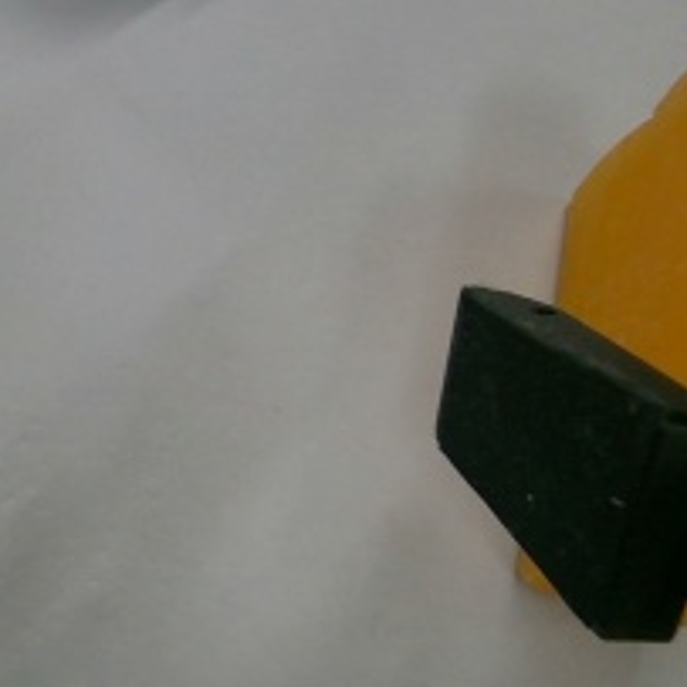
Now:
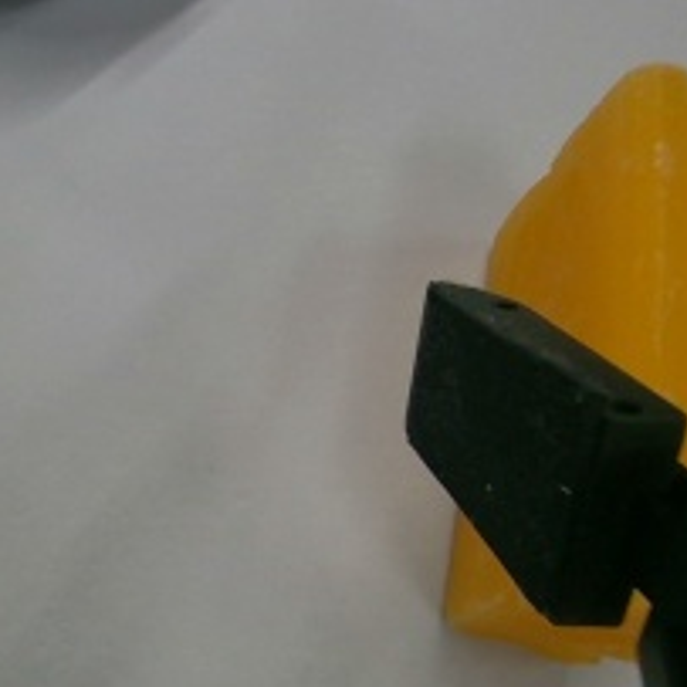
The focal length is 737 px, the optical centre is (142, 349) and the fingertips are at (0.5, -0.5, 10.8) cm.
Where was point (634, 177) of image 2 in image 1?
out of view
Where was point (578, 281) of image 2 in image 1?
out of view
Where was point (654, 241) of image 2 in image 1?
out of view
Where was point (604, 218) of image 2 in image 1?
out of view
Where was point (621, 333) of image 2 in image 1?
out of view
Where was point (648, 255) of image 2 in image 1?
out of view
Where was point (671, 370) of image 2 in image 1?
out of view
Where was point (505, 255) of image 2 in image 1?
[593, 205]
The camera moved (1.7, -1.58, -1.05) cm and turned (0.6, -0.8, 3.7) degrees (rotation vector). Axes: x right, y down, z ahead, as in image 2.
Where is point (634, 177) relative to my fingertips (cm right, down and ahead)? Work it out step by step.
In image 1: out of view, so can't triangulate
Depth ≈ 13.7 cm
Right of the camera = (x - centre x) × depth / focal length = (634 - 142) × 13.7 / 737 = 9.1 cm
Down from the camera = (y - centre y) × depth / focal length = (177 - 349) × 13.7 / 737 = -3.2 cm
From the fingertips = (right, down, depth) - fingertips = (9.1, -3.2, 13.7) - (0.5, -0.5, 10.8) = (8.6, -2.7, 2.9) cm
Is that point where the fingertips would close? no
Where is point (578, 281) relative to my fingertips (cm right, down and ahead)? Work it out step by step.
In image 1: out of view, so can't triangulate
Depth ≈ 14.4 cm
Right of the camera = (x - centre x) × depth / focal length = (578 - 142) × 14.4 / 737 = 8.5 cm
Down from the camera = (y - centre y) × depth / focal length = (281 - 349) × 14.4 / 737 = -1.3 cm
From the fingertips = (right, down, depth) - fingertips = (8.5, -1.3, 14.4) - (0.5, -0.5, 10.8) = (8.0, -0.8, 3.6) cm
Is that point where the fingertips would close? no
